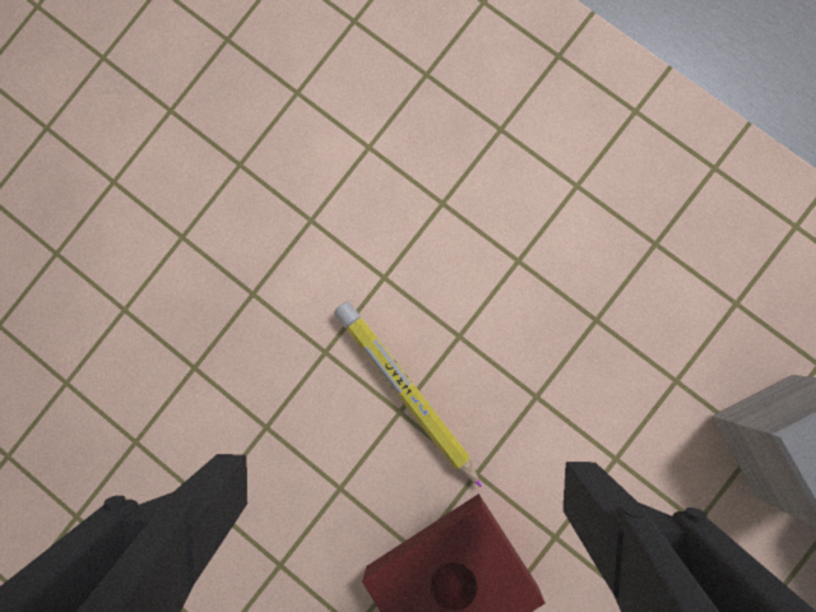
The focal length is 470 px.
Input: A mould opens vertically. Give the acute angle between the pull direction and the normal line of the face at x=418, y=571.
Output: 0°
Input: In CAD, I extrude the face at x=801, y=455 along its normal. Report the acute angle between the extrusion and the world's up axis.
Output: 0°
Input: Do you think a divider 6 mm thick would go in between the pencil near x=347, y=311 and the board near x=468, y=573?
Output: No
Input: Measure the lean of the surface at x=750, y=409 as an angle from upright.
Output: 0°
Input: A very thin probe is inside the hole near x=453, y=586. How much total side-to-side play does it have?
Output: 20 mm
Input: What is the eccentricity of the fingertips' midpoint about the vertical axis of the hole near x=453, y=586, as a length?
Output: 61 mm
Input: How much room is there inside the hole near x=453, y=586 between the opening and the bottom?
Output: 9 mm
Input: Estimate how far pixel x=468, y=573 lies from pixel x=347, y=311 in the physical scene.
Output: 127 mm
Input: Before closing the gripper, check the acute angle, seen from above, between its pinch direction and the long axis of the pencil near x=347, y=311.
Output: 51°
